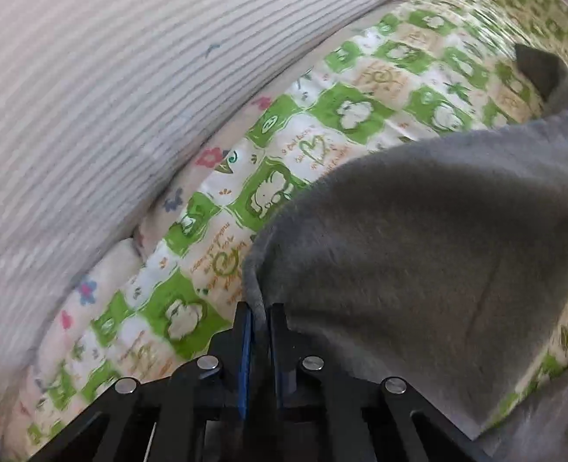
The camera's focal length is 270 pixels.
Query: What's nearer the camera in this picture, point (92,151) or point (484,258)?
Result: Point (484,258).
Query: Which is at a greater distance from the camera, point (440,430) or point (414,205)?
Result: The farther one is point (414,205).
Query: What's the camera's distance to point (43,126)?
Result: Maybe 9.3 cm.
Query: Give an estimate of the distance between point (92,151) and point (414,205).
Result: About 18.5 cm, straight-line.
Query: Any idea how far point (274,211) is from point (43,126)?
Result: Somewhere around 14.1 cm.
Query: Point (440,430) from point (484,258), distance?
Result: It's about 9.1 cm.
Query: Give me the depth of point (426,62).
Result: About 15.7 cm.
Query: Estimate how far from the lens point (274,211) is.
Result: The depth is 13.7 cm.
